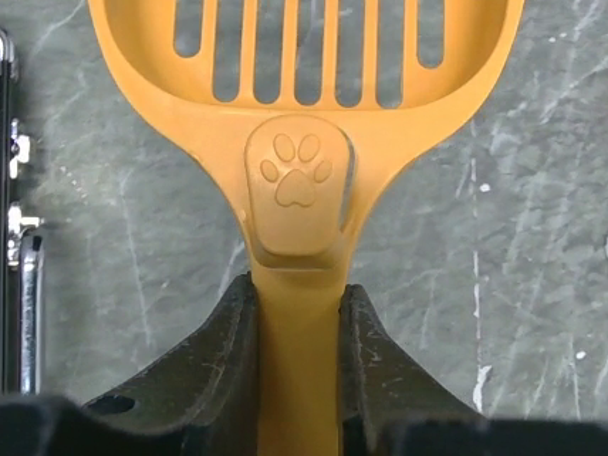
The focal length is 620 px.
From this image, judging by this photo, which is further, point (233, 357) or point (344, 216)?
point (344, 216)

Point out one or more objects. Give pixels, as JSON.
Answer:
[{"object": "orange slotted scoop", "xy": [301, 4]}]

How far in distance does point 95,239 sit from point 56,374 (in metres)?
0.07

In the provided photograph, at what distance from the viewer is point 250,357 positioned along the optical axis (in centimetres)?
9.7

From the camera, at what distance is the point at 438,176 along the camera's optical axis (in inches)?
15.80

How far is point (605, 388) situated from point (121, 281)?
346mm

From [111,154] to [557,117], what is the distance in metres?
0.30

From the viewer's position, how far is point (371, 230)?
15.28 inches

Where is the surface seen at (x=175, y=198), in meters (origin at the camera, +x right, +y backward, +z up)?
(-0.073, -0.355, 0.017)

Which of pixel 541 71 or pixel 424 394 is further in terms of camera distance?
pixel 541 71

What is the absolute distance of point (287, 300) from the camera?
125 mm

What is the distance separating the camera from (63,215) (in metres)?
0.34

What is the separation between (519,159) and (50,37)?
304 millimetres

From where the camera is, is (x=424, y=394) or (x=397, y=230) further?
(x=397, y=230)

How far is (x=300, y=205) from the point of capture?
0.399 feet

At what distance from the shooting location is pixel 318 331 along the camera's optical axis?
0.11m

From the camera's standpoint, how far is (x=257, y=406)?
78 mm

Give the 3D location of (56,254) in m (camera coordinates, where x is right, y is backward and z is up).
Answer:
(-0.133, -0.337, -0.015)
